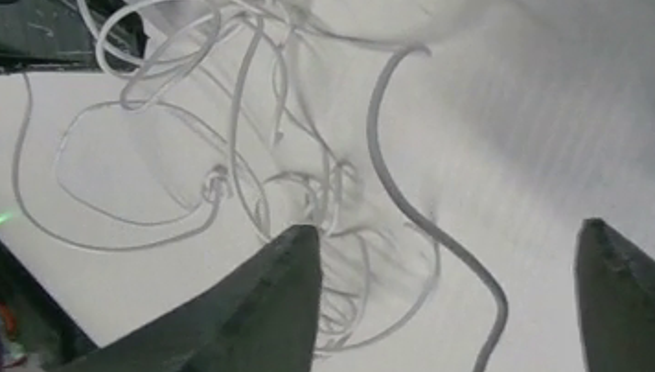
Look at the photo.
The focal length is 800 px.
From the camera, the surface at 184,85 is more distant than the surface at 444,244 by 0.059 m.
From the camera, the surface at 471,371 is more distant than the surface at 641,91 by 0.081 m.
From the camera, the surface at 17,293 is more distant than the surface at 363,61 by 0.304 m.
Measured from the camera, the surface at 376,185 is 0.227 m away.
